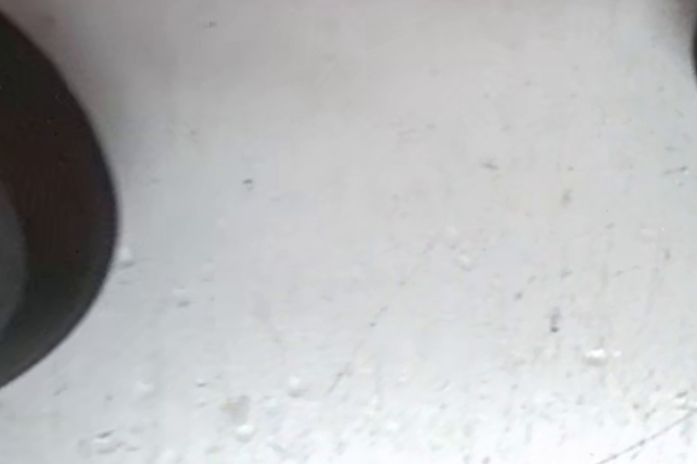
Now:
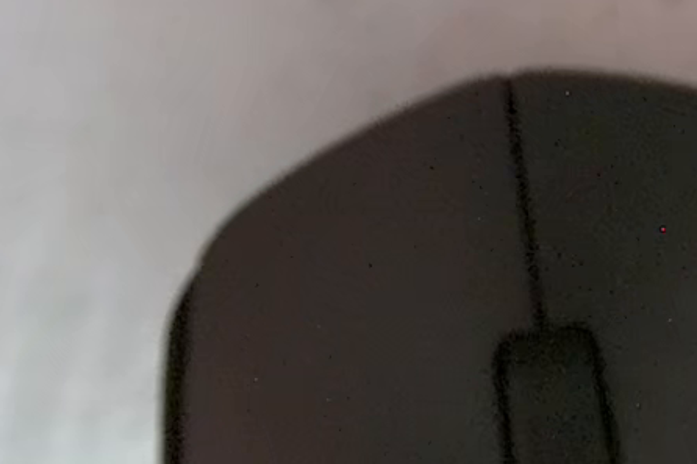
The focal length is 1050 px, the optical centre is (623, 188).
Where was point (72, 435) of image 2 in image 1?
[439, 200]
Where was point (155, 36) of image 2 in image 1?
out of view
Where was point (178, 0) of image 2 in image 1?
out of view
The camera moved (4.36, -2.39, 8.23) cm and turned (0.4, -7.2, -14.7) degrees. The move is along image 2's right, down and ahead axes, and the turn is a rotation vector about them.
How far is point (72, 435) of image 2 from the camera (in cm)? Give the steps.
Same point in image 1: (439, 200)
Lens distortion: small, but non-square pixels can throw off triangulation
Depth ≈ 9.9 cm
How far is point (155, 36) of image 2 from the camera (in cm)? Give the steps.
Same point in image 1: out of view, so can't triangulate
Depth ≈ 9.1 cm
